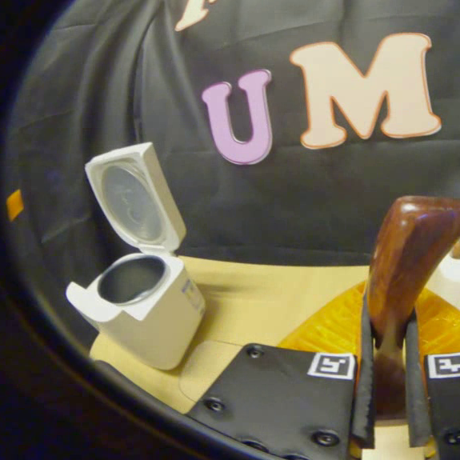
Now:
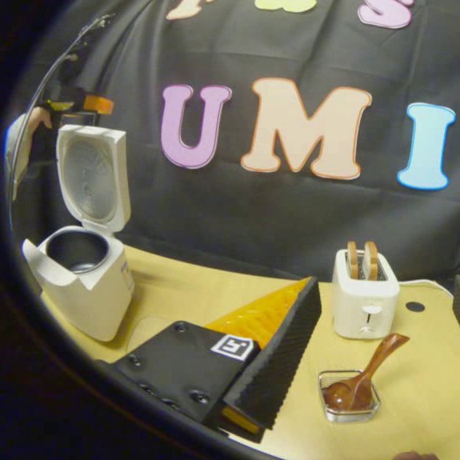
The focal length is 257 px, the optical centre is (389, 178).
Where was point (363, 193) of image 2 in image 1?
[450, 147]
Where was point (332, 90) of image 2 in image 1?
[381, 40]
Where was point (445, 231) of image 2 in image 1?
out of view
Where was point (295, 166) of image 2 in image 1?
[364, 132]
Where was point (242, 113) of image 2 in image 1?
[289, 90]
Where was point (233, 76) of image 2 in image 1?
[266, 57]
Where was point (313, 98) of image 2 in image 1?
[362, 54]
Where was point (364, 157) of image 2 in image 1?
[441, 105]
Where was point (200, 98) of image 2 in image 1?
[240, 89]
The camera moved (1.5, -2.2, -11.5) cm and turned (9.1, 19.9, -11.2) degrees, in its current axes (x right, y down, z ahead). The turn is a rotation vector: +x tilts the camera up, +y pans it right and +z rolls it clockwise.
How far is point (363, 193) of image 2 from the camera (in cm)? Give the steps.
In image 1: (450, 147)
Lens distortion: too large to triangulate
Depth ≈ 76.9 cm
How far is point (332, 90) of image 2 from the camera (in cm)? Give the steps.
In image 1: (381, 40)
Lens distortion: too large to triangulate
Depth ≈ 73.6 cm
